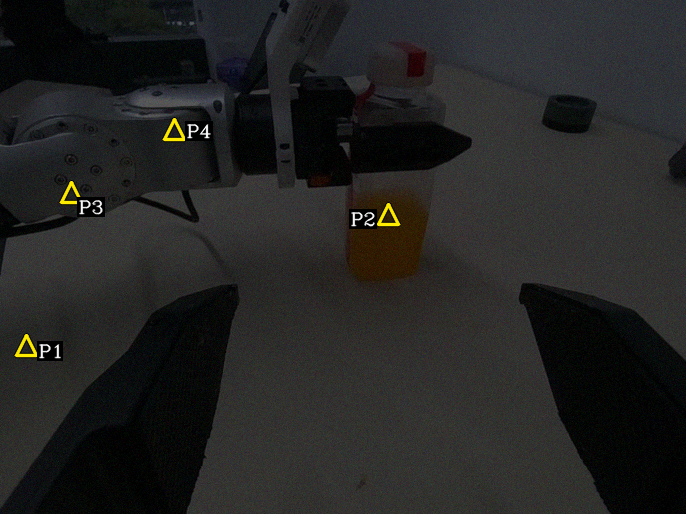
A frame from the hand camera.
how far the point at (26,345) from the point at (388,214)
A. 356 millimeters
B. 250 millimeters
B
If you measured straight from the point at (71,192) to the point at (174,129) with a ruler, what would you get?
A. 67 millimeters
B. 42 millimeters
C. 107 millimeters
A
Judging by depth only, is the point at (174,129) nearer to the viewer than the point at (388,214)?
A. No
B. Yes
B
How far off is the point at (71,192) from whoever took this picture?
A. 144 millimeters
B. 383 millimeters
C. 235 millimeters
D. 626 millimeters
C
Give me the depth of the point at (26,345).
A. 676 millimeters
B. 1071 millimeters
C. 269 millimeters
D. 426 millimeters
C
